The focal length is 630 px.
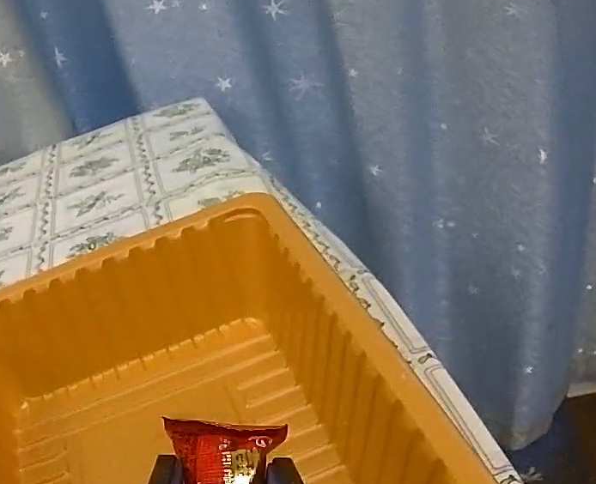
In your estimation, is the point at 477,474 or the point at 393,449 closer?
the point at 477,474

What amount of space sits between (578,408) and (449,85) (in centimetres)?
73.5

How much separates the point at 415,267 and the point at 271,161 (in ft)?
0.847

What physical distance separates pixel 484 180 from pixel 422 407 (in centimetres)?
64.7

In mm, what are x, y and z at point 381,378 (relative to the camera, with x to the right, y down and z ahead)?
(31, 50, 233)

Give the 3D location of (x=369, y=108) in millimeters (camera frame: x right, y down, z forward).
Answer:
(91, -168, 796)

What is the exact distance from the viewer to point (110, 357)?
1.161 ft

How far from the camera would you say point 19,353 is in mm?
337

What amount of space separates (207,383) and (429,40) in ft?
1.818

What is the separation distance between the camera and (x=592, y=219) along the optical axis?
37.38 inches

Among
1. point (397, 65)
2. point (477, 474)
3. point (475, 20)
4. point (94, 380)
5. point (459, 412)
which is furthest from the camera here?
point (397, 65)

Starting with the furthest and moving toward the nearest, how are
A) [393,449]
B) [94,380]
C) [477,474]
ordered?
[94,380], [393,449], [477,474]

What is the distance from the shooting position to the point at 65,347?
345mm

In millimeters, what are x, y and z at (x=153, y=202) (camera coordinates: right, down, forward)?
(-117, -33, 515)

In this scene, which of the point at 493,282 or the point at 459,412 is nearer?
the point at 459,412

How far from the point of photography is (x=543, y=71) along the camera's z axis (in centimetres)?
70.7

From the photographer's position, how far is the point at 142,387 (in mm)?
342

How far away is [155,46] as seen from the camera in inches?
28.72

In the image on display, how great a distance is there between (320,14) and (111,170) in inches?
13.10

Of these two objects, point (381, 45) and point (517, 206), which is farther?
point (517, 206)

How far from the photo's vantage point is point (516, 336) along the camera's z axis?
931 millimetres

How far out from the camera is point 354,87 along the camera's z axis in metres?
0.785

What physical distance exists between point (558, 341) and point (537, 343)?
0.296 feet
